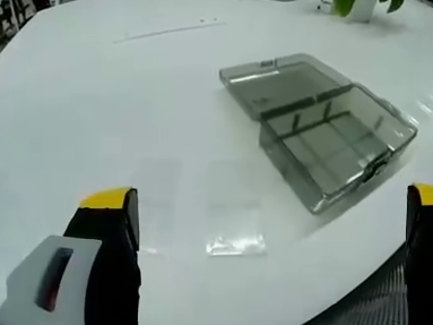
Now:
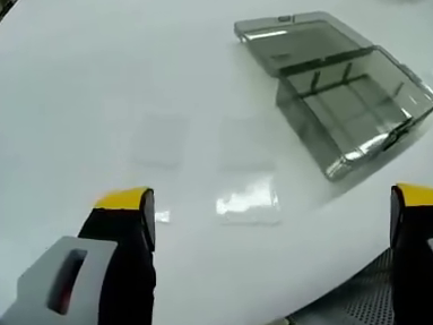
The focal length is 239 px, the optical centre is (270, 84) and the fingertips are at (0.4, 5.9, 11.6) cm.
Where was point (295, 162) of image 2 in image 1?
[279, 199]
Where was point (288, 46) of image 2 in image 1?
[270, 90]
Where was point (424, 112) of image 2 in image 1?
[403, 142]
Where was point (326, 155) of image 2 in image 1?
[306, 191]
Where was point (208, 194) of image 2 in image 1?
[197, 233]
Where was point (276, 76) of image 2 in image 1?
[258, 120]
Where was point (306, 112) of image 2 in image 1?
[286, 153]
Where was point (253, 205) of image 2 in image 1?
[239, 241]
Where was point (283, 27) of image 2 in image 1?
[265, 72]
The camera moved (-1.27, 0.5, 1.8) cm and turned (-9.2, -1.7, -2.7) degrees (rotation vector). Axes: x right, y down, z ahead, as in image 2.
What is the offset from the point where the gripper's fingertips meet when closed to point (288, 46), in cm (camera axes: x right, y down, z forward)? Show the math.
In image 1: (270, 90)
Lens distortion: too large to triangulate
Estimated depth ≈ 29.4 cm
Right of the camera = (x − centre x) × depth ÷ focal length = (288 − 270) × 29.4 ÷ 239 = 2.2 cm
Down from the camera = (y − centre y) × depth ÷ focal length = (46 − 84) × 29.4 ÷ 239 = -4.7 cm
From the fingertips = (right, down, depth) − fingertips = (2.2, -4.7, 29.4) − (0.4, 5.9, 11.6) = (1.8, -10.6, 17.8) cm
Would closing now pinch that exact spot? no
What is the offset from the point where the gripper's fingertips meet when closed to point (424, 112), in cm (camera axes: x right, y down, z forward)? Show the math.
In image 1: (403, 142)
Lens distortion: too large to triangulate
Estimated depth ≈ 21.2 cm
Right of the camera ≈ 16.2 cm
Down from the camera ≈ 2.9 cm
From the fingertips = (right, down, depth) − fingertips = (16.2, 2.9, 21.2) − (0.4, 5.9, 11.6) = (15.8, -3.0, 9.6) cm
Would closing now pinch that exact spot? no
